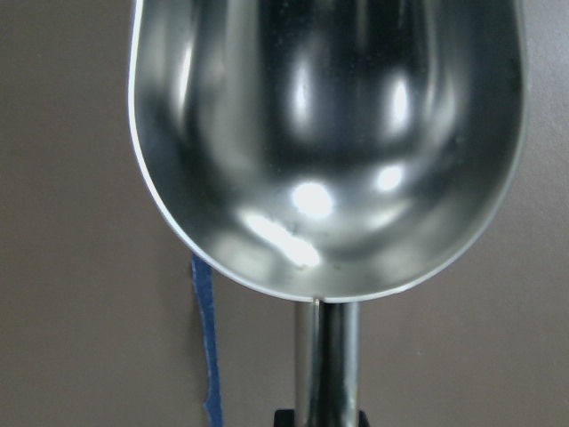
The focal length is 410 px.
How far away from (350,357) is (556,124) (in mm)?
215

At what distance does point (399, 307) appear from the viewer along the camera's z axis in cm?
24.0

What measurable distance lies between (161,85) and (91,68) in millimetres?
109

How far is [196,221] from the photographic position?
0.119 m

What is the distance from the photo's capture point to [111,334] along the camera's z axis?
0.218 m

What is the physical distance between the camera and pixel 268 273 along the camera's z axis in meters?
0.114

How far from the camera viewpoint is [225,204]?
4.93 inches

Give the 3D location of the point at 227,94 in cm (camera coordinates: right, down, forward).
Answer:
(-1.8, -3.6, 12.8)

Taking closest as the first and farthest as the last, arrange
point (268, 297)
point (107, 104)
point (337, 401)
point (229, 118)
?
point (337, 401)
point (229, 118)
point (107, 104)
point (268, 297)

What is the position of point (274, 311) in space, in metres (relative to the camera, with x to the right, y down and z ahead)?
(-0.006, 0.055, 0.229)

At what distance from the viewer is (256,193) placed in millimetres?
128

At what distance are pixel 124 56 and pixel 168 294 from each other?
0.124m

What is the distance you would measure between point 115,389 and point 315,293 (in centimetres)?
16.7

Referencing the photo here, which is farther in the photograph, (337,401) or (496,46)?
(496,46)

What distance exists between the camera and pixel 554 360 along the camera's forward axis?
0.848 ft

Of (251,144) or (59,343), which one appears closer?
(251,144)

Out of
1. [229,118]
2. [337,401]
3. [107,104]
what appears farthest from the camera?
[107,104]

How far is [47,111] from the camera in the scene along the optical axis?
0.202 meters

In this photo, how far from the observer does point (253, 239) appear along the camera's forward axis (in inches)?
4.85

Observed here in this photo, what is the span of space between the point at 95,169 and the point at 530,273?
25.6 cm

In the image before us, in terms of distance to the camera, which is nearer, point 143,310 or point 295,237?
point 295,237

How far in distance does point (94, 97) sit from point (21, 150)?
0.044 metres

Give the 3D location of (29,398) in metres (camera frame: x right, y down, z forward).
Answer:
(-0.134, 0.098, 0.215)
